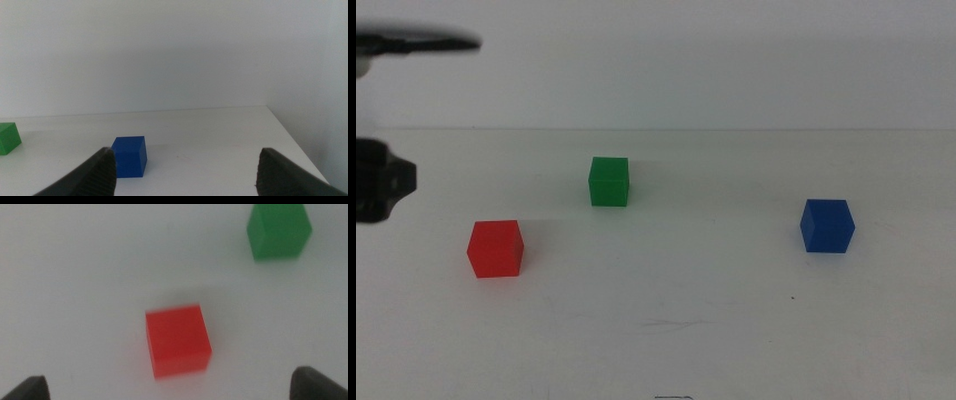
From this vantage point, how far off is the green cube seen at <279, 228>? about 40.8 centimetres
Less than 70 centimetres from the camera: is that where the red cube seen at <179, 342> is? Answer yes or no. yes
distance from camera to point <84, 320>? about 39.8 centimetres
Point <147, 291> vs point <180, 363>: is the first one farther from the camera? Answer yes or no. yes
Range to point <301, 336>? about 39.5 centimetres
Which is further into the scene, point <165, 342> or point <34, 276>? point <34, 276>
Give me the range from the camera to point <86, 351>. about 38.1 centimetres
